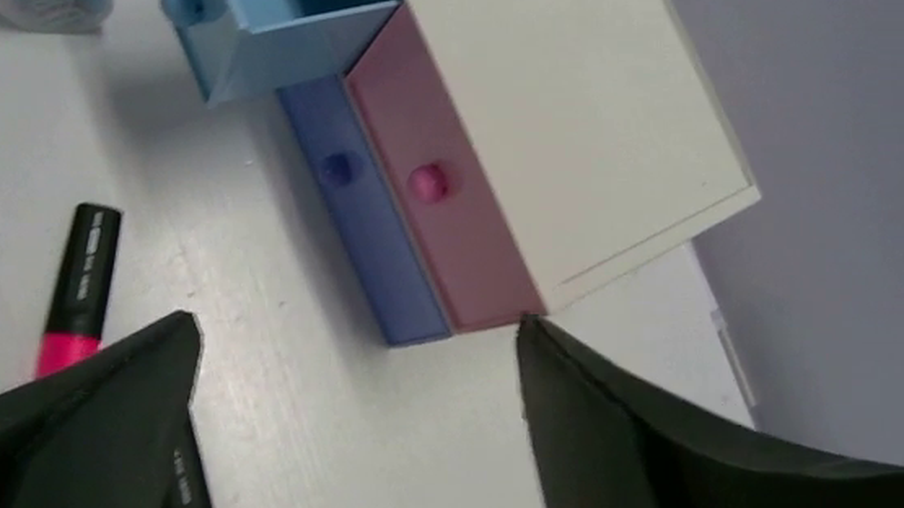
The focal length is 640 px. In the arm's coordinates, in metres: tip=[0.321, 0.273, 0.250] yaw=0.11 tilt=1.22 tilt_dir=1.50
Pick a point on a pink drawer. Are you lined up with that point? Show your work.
Pink drawer: at (432, 184)
Spot straight below the gripper: (188, 399)
Gap right in the picture ~ 0.081 m
Gap up in the picture ~ 0.093 m
Picture right, in the arm's axes = (cos(yaw), sin(yaw)) = (cos(0.11), sin(0.11)) = (0.994, 0.110)
Picture up, in the arm's axes = (-sin(yaw), cos(yaw)) = (-0.110, 0.994)
Move = gap right * picture right + gap up * picture up = 0.081 * (0.994, 0.110) + 0.093 * (-0.110, 0.994) = (0.070, 0.101) m
Target = tip + move = (0.321, 0.273) + (0.070, 0.101) = (0.391, 0.374) m
Length of the move = sqrt(0.070**2 + 0.101**2) = 0.123 m
Lined up (within 0.02 m)? 0.123 >= 0.02, so no
